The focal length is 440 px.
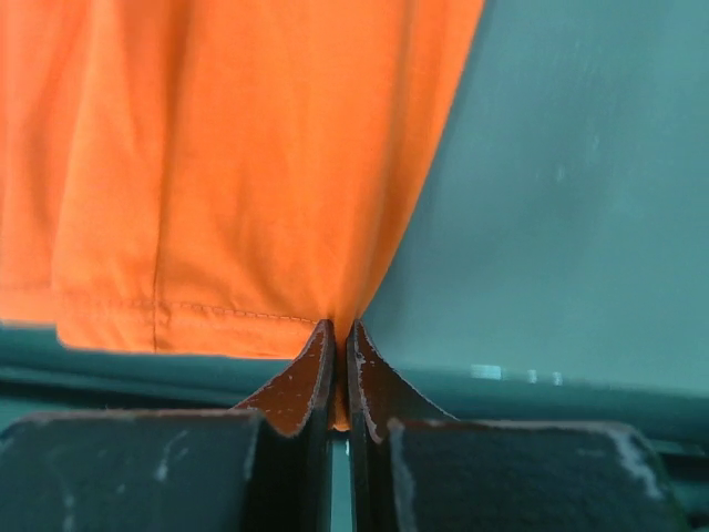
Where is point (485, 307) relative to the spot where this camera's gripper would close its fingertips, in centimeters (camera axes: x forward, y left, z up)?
(0.0, -4.9, 0.7)

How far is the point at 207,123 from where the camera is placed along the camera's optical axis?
5.31 inches

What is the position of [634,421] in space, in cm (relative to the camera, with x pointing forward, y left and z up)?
(15.9, -10.4, -5.6)

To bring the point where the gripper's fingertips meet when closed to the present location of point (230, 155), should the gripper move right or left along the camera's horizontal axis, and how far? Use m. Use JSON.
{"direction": "left", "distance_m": 0.035}

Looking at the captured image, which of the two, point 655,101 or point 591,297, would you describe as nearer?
point 655,101

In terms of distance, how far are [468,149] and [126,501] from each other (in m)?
0.124

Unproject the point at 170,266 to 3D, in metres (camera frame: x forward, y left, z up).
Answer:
(0.150, 0.064, 0.001)

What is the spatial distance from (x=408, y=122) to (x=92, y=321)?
0.132 m

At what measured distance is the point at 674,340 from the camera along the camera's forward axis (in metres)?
0.144

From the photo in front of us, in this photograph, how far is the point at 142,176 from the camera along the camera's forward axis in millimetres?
141

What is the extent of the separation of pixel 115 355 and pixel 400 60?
16.6 cm

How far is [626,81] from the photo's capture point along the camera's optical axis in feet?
0.386

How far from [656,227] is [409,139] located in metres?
0.080

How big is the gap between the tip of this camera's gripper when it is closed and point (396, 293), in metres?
0.022

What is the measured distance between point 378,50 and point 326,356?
84 millimetres

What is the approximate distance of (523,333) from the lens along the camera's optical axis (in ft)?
0.495

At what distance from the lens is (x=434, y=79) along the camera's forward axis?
0.402 feet

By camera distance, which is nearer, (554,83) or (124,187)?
(554,83)

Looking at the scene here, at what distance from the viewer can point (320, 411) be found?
0.075 meters

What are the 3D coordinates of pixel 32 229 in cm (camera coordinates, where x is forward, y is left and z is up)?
(15.4, 11.5, 1.4)

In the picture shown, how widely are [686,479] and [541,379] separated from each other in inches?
2.83

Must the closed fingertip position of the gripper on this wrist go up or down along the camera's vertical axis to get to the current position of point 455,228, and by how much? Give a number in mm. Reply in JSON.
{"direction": "up", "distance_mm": 33}

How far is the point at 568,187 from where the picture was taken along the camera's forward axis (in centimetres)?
13.0

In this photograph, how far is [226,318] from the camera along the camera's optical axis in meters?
0.153
